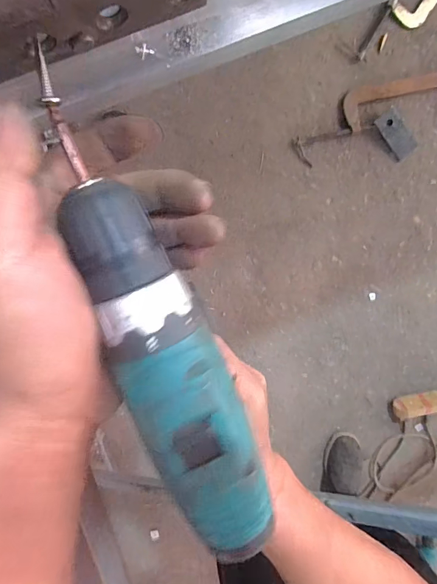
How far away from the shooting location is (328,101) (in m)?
1.013

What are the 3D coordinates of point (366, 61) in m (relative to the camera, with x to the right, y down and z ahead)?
(0.387, -0.601, 1.013)

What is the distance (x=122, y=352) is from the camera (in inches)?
6.37

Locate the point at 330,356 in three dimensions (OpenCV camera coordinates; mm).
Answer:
(322, 186, 1113)

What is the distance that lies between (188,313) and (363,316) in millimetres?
1029

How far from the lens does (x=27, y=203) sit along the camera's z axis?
13.9 centimetres

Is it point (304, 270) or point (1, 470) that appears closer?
point (1, 470)

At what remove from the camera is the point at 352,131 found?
1016 millimetres

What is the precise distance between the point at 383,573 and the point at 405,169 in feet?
3.333

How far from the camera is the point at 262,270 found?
105.5cm

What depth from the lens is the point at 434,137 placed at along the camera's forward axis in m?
1.045

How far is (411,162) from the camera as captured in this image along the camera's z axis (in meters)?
1.050

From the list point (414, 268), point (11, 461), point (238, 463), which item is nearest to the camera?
point (11, 461)

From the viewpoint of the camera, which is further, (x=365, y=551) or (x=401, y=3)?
(x=401, y=3)

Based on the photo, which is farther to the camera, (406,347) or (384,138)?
(406,347)

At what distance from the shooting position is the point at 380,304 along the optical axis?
1.097 meters

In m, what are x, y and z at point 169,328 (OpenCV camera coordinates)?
(-0.020, 0.015, 0.161)

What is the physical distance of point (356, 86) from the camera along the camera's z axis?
1011 millimetres

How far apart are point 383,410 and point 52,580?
1.155 metres

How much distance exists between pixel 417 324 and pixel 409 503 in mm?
550

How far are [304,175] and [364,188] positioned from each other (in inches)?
6.57

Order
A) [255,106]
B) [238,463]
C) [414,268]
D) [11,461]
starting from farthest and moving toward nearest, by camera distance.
[414,268] → [255,106] → [238,463] → [11,461]

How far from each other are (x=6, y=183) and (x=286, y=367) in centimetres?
103.4
